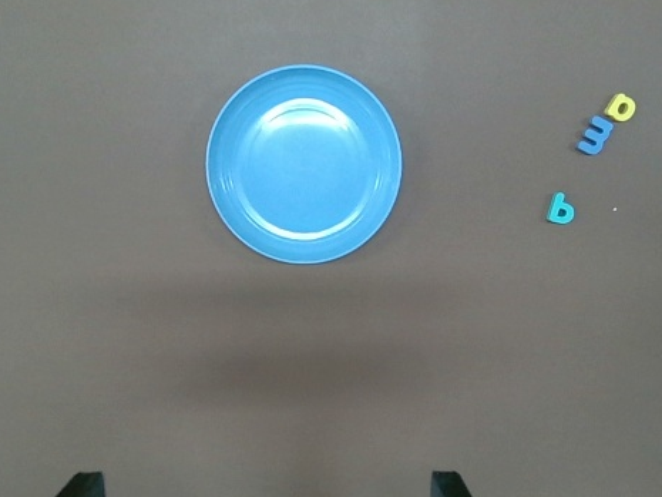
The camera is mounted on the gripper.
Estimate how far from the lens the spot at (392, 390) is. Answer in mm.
631 millimetres.

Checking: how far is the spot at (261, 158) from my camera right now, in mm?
573 millimetres.

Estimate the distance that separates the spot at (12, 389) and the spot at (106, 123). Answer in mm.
324 millimetres.

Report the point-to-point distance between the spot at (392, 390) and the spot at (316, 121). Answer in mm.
311 millimetres.

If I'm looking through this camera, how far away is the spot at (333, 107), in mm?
568 millimetres.

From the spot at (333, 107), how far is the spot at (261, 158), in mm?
90 millimetres.

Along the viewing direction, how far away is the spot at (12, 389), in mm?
607 millimetres.

